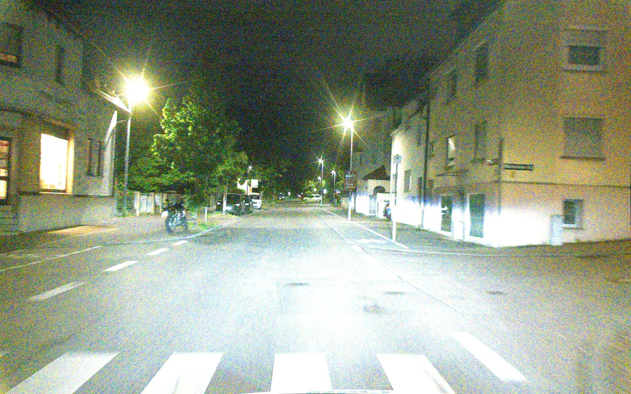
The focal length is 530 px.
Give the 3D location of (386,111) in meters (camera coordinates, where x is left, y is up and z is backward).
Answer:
(-5.73, 6.84, -46.36)

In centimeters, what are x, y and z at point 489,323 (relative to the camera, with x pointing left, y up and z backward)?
(-210, -154, -660)

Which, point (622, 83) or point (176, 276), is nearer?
point (176, 276)

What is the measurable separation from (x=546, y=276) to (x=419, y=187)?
16679 mm

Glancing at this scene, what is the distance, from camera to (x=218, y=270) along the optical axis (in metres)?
11.0

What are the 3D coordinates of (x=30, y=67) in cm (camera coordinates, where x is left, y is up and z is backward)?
(915, 379, -1671)

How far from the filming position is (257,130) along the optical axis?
6643cm

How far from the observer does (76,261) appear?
11959mm

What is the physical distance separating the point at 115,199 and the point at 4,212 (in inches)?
312

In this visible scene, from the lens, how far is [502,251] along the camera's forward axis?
14688 mm

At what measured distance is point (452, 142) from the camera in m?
22.2

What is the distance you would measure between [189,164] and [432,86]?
11.9 metres

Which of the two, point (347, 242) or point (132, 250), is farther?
point (347, 242)

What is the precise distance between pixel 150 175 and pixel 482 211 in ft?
81.2

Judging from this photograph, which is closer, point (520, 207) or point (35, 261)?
point (35, 261)

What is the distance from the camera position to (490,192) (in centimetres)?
1714

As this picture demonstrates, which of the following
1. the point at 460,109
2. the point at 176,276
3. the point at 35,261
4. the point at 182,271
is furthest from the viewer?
the point at 460,109

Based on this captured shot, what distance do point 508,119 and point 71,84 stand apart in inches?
612

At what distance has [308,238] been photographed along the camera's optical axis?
19346 mm

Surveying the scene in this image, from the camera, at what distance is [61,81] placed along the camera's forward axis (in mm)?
19202

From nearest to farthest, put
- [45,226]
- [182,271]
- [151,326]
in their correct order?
1. [151,326]
2. [182,271]
3. [45,226]

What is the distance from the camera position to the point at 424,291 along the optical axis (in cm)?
886

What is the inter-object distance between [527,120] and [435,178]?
310 inches
